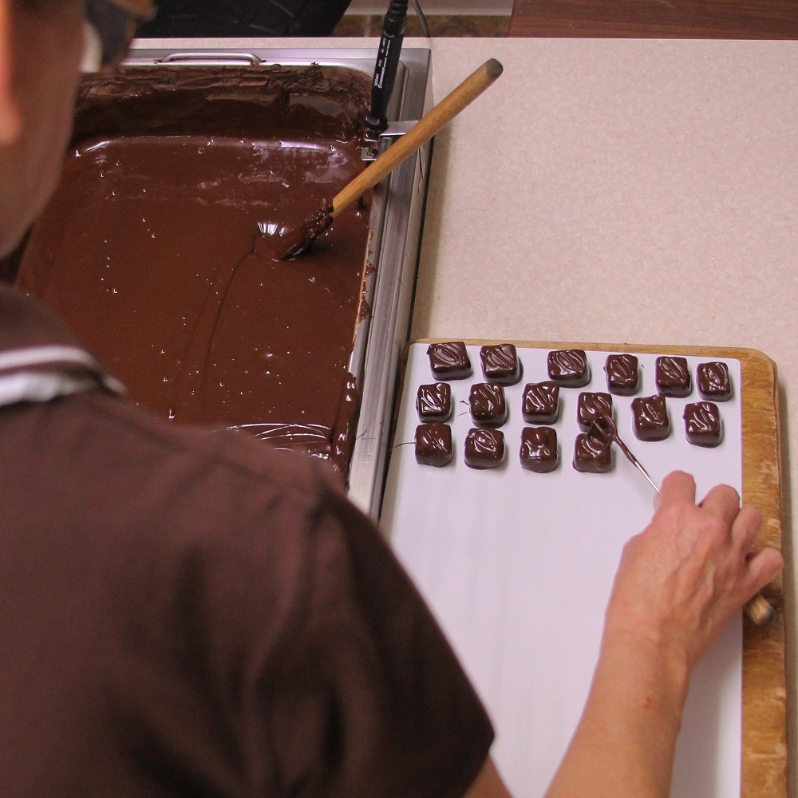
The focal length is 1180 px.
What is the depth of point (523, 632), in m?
0.73
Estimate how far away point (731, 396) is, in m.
0.78
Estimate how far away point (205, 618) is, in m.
0.44
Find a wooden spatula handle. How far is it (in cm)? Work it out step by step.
Position in the image: (417, 135)
Edge pixels: (331, 215), (499, 63)
Span in the image = sqrt((499 - 331)^2 + (215 - 63)^2) = 227 px
True span ≈ 15.5 cm
Distance from the camera = focal length * true span / span in the image = 1180 * 15.5 / 227 = 80.6 cm
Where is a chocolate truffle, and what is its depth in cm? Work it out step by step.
Position in the image: (650, 417)
Edge pixels: (647, 397), (654, 440)
Span in the image = sqrt((654 - 647)^2 + (440 - 397)^2) = 44 px
True span ≈ 2.8 cm
Distance from the camera = focal length * true span / span in the image = 1180 * 2.8 / 44 = 75.1 cm
